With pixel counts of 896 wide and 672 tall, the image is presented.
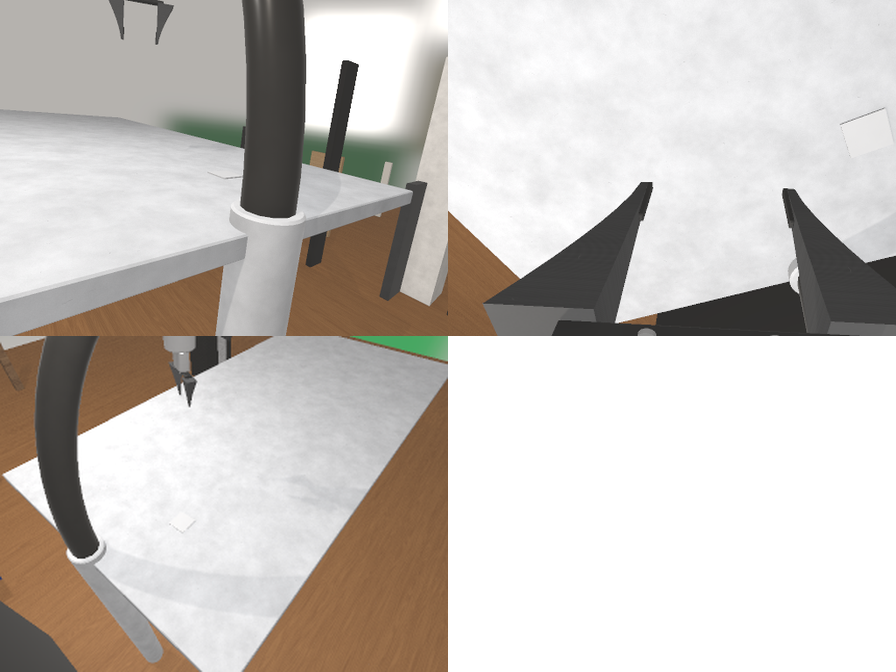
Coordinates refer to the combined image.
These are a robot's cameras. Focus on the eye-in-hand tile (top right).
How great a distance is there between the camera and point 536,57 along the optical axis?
0.404 meters

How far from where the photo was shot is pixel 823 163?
437mm

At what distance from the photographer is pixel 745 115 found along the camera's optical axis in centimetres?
41.2

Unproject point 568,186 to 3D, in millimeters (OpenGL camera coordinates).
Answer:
(-138, -25, -506)

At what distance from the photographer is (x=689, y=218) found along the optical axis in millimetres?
516

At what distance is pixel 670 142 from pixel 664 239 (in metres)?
0.172

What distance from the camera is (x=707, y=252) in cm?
55.2

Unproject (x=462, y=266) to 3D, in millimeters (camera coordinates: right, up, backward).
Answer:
(-1159, -544, -2192)

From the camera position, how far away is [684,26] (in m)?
0.363

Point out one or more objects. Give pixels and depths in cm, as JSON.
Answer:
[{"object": "tile", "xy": [867, 133], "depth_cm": 40.3}]

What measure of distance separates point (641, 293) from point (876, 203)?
40.1 cm

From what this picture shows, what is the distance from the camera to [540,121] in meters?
0.450

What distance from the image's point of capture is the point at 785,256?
53.9 cm
